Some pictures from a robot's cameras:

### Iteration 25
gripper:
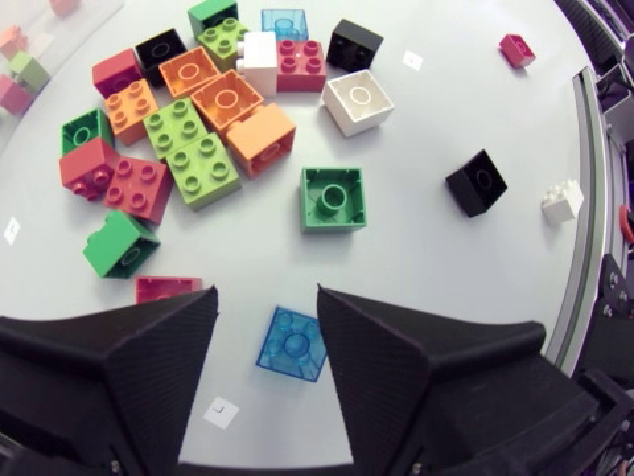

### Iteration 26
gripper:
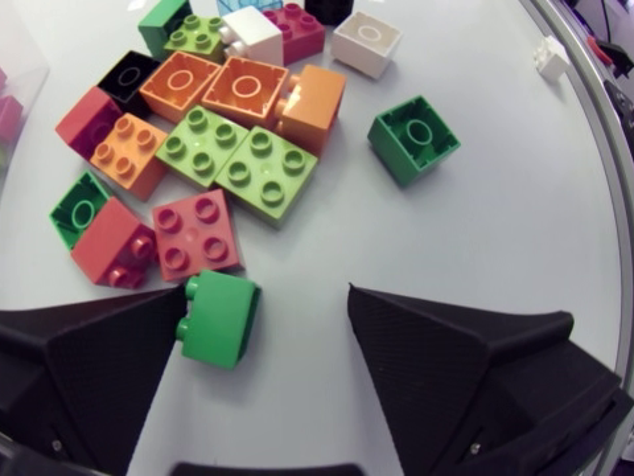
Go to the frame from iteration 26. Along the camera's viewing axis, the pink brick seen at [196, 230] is 0.110 metres out.
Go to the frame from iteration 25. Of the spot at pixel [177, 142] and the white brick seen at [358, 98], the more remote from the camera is the white brick seen at [358, 98].
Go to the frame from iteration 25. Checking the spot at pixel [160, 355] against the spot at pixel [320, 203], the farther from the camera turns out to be the spot at pixel [320, 203].
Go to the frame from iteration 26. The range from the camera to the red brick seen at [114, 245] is 0.093 metres.
